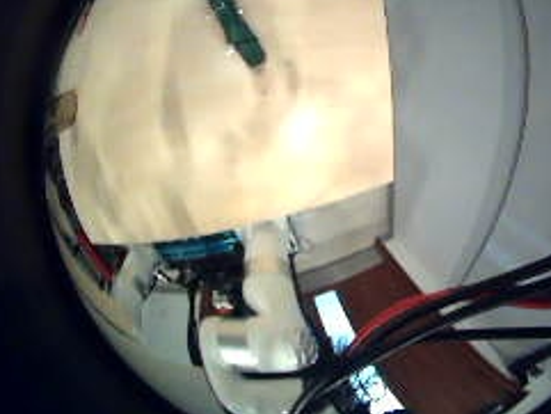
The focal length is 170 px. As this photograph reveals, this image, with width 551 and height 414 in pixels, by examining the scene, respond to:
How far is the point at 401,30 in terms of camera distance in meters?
0.39

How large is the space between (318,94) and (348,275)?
5.335 ft

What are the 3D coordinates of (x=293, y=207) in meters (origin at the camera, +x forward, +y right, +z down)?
(0.397, 0.040, 0.000)

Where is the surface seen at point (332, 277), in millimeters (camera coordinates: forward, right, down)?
(1586, 473, 686)

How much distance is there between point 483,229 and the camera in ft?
1.38

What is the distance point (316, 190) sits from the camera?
14.77 inches

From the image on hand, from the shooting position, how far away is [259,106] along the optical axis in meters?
0.28

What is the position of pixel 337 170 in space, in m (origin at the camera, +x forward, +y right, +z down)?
(0.348, 0.129, -0.075)

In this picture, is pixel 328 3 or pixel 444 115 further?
pixel 444 115

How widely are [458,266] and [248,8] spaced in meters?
1.41

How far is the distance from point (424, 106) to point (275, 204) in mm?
839

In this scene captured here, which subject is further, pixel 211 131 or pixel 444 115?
pixel 444 115

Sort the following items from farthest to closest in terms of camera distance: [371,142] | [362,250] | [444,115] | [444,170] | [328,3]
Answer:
[362,250]
[444,170]
[444,115]
[371,142]
[328,3]

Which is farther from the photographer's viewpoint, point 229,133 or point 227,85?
point 229,133

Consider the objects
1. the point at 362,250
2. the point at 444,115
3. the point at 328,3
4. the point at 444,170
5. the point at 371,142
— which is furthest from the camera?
the point at 362,250

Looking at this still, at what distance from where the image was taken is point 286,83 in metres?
0.25

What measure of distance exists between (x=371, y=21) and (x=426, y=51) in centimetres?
58.7

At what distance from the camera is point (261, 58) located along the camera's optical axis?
0.22 meters

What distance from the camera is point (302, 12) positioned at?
0.17m

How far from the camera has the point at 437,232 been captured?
75.8 cm

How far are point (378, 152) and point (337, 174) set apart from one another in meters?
0.11

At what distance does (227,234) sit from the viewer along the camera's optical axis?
500 millimetres

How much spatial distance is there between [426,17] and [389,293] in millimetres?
1819
